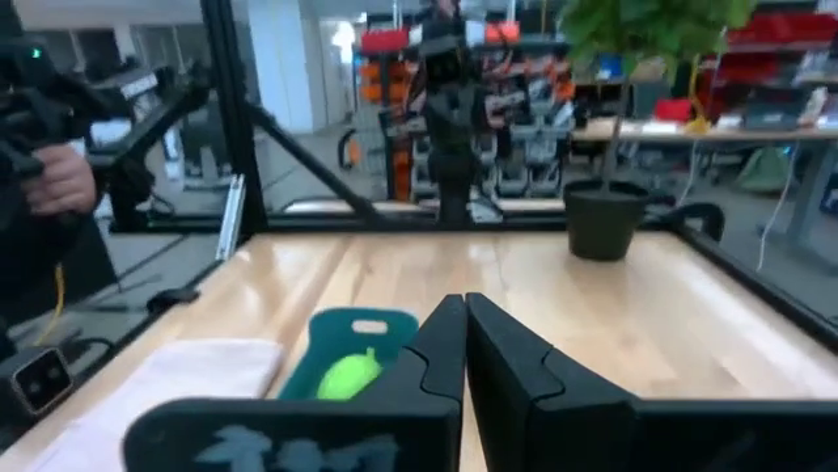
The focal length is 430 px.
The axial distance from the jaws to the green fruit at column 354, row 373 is 17.8 cm.
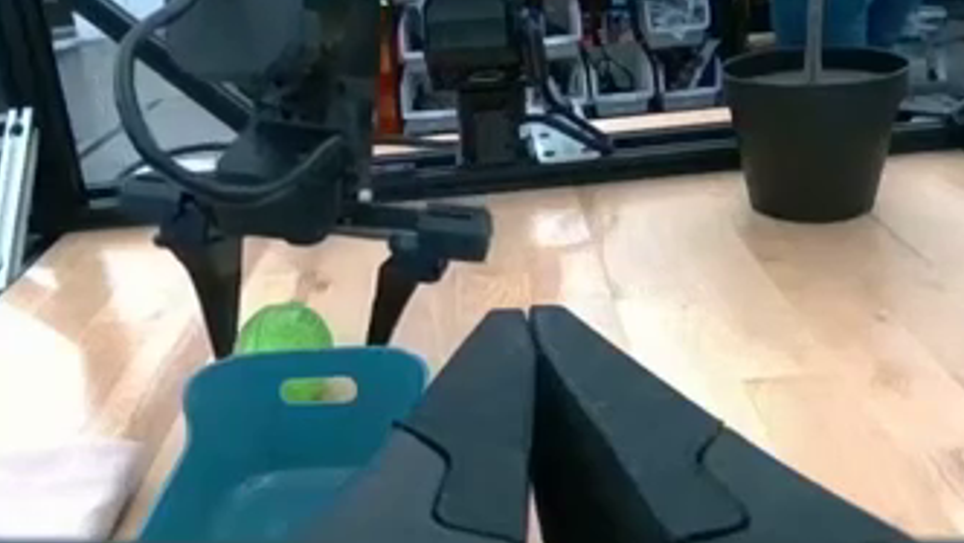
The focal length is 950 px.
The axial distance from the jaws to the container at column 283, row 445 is 24.6 cm.
